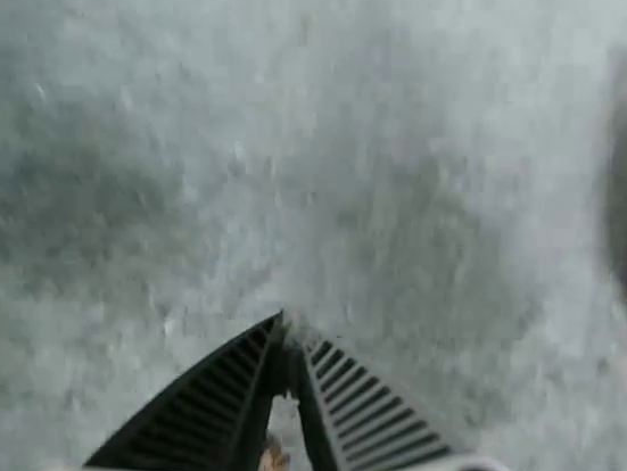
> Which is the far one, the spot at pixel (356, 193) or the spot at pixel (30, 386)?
spot at pixel (356, 193)
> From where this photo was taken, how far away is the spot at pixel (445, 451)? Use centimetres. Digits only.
8.4
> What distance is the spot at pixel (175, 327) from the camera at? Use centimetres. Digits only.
20.4
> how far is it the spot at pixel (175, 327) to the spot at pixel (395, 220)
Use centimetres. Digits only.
11.0
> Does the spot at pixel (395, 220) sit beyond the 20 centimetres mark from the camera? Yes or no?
yes
